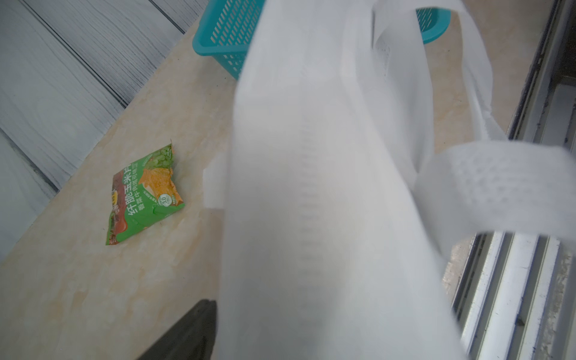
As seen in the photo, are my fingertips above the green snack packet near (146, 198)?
No.
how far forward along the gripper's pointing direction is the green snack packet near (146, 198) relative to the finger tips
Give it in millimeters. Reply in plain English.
Looking down the gripper's axis, the fingertips are behind the green snack packet near (146, 198) by 215 millimeters.
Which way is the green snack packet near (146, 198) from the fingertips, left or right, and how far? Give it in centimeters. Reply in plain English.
The off-center distance of the green snack packet near (146, 198) from the gripper centerline is 23.3 centimeters to the left.
